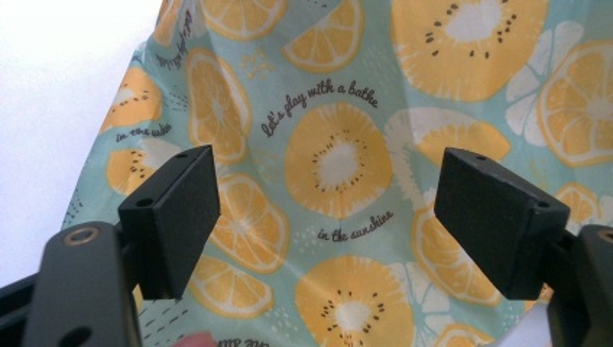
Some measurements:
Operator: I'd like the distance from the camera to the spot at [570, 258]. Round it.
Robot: 3 inches or so.
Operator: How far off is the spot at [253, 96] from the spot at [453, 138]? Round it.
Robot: My estimate is 3 inches.
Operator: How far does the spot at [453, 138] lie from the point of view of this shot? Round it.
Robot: I'd estimate 4 inches.
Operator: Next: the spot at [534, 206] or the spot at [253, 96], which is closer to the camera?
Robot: The spot at [534, 206], by the look of it.
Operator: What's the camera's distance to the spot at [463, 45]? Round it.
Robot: I'd say 4 inches.
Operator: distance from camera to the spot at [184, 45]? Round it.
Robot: Its depth is about 6 inches.
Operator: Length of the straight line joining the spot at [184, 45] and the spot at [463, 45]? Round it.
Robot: Roughly 5 inches in a straight line.
